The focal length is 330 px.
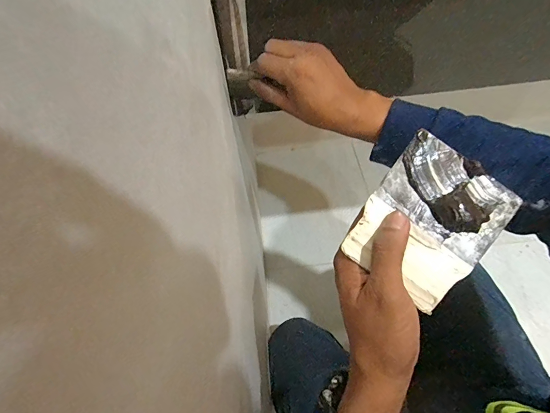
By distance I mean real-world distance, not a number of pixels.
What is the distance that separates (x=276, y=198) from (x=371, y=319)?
96.5 cm

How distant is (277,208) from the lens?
46.11 inches

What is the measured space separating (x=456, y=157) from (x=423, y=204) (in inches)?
1.62

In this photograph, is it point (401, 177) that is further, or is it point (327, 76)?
point (327, 76)

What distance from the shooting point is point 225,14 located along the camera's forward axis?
0.383 metres

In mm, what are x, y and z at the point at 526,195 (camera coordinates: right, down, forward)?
(245, -11, 319)

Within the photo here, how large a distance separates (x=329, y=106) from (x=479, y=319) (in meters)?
0.390

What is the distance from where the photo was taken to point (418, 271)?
0.791ft

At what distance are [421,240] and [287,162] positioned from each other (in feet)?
3.518

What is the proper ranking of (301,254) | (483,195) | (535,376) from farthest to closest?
(301,254)
(535,376)
(483,195)

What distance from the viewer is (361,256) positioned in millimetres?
245

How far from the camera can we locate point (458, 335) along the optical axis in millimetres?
484

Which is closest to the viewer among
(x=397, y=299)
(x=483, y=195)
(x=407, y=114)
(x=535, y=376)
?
(x=397, y=299)

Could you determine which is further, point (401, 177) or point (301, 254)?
point (301, 254)

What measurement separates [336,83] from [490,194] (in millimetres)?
202

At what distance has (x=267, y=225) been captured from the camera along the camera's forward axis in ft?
3.582

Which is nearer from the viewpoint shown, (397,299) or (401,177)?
(397,299)

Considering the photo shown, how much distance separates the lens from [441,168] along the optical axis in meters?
0.241

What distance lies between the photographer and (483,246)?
23.8 centimetres

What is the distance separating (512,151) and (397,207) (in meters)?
0.177

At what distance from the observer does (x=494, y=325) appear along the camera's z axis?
0.486m

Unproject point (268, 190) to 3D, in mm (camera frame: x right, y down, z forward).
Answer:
(-23, -59, 1188)

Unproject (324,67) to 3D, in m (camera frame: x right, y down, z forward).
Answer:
(0.054, -0.152, 0.358)
